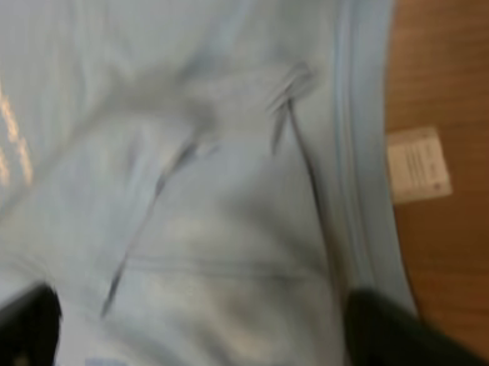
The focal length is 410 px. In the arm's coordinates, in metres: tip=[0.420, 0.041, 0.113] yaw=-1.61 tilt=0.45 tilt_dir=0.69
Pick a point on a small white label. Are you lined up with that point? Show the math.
Small white label: pixel (418, 166)
Spot straight below the gripper: (271, 206)
Error right in the picture ≈ 0.065 m
Error up in the picture ≈ 0.023 m
Picture right, in the arm's axes = (cos(yaw), sin(yaw)) = (cos(-1.61), sin(-1.61)) = (-0.039, -0.999)
Picture up, in the arm's axes = (-sin(yaw), cos(yaw)) = (0.999, -0.039)
Move = error right · picture right + error up · picture up = 0.065 · (-0.039, -0.999) + 0.023 · (0.999, -0.039) = (0.020, -0.066) m
Goal = tip + move = (0.420, 0.041) + (0.020, -0.066) = (0.440, -0.025) m
Distance to move = √(0.020² + (-0.066)²) = 0.069 m
Lined up (within 0.02 m)? 0.069 ≥ 0.02, so no
